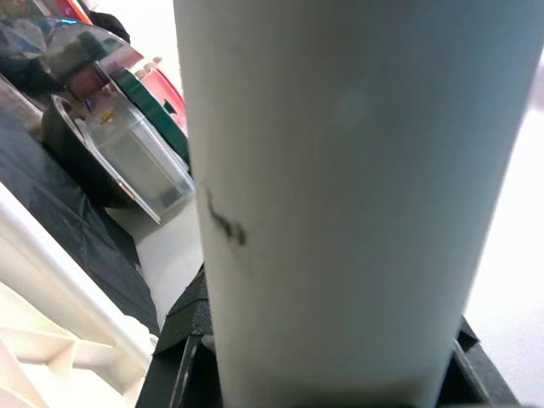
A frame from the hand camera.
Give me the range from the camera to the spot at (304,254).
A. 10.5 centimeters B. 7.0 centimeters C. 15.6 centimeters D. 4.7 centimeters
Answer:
D. 4.7 centimeters
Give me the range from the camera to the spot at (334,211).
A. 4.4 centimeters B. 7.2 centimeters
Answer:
A. 4.4 centimeters
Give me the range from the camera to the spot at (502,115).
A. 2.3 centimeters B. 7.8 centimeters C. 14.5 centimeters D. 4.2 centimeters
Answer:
D. 4.2 centimeters
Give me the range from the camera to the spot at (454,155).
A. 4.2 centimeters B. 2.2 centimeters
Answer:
A. 4.2 centimeters
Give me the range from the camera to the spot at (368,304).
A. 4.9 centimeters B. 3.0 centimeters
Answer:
A. 4.9 centimeters
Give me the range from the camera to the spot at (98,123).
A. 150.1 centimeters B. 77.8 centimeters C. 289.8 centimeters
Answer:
B. 77.8 centimeters
